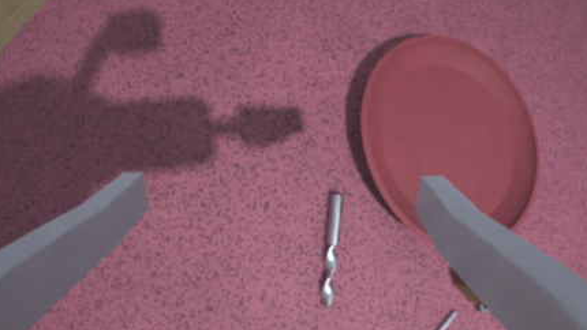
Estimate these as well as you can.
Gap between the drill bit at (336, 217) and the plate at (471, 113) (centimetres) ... 2.5
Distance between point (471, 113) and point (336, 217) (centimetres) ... 16.1
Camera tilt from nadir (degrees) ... 14
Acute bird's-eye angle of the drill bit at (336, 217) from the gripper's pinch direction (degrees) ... 84
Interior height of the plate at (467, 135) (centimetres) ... 1.7
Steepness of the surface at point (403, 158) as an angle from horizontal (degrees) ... 0
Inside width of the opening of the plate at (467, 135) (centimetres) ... 18.1
